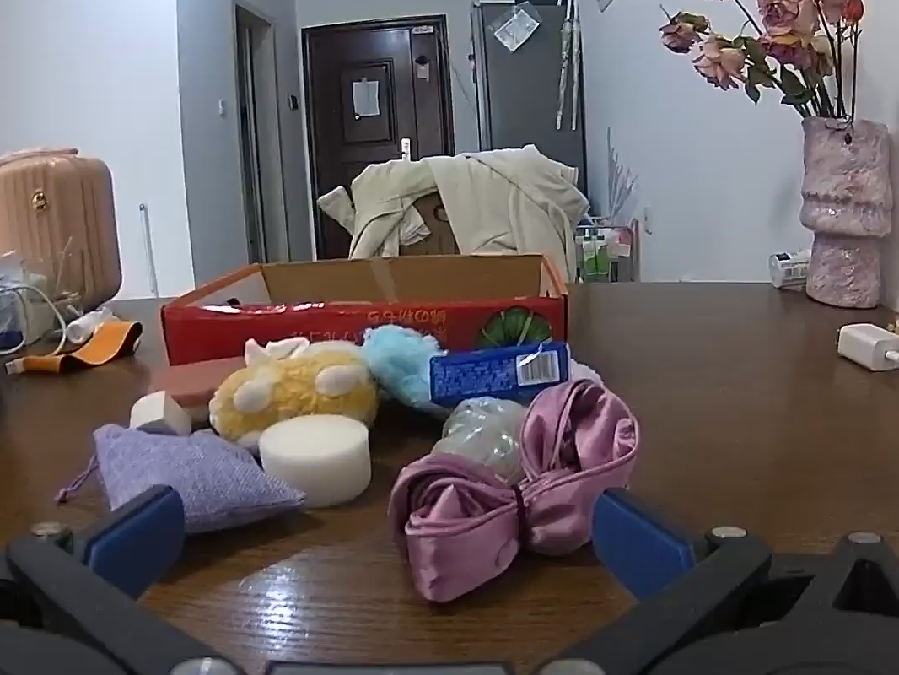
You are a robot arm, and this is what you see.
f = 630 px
Which direction on screen, down or up, brings the lilac cloth pouch at (218, 479) to the yellow plush toy at (293, 376)?
A: up B: down
A
The yellow plush toy at (293, 376) stays put; to reach it, must the purple satin bow at (461, 525) move farther from the camera or closer to it?
A: farther B: closer
A
Which is it in the photo: is the white round sponge at (320, 456) to the left or to the right of the purple satin bow at (461, 525)?
A: right B: left
B
Would the white round sponge at (320, 456) turn out narrow enough for fingers spreading to 1.4in?
A: Yes B: No
B
To bring the lilac cloth pouch at (218, 479) to the purple satin bow at (461, 525), should the robot move it toward the left or the right side of the image?
A: right B: left
A
Which direction in the image, down or up, should the yellow plush toy at (293, 376) be moved toward the purple satin bow at (461, 525)?
A: down B: up
A
